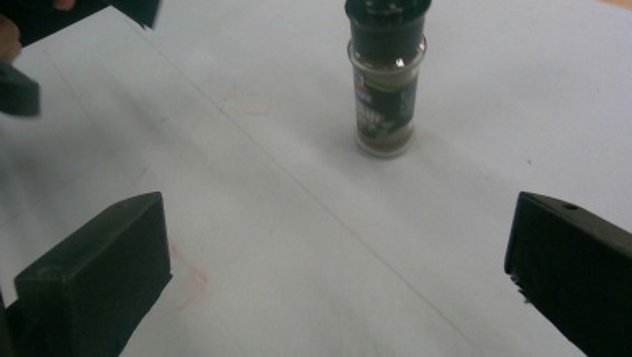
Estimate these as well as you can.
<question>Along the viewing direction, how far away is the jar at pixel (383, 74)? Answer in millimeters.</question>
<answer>190 mm</answer>
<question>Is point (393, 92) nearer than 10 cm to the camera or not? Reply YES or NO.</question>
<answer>NO</answer>
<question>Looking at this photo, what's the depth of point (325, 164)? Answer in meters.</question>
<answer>0.254 m</answer>
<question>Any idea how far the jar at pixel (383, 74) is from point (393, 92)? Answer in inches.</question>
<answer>0.6 in</answer>
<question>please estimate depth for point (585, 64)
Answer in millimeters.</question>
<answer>275 mm</answer>
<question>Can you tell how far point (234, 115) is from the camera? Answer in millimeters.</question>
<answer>295 mm</answer>
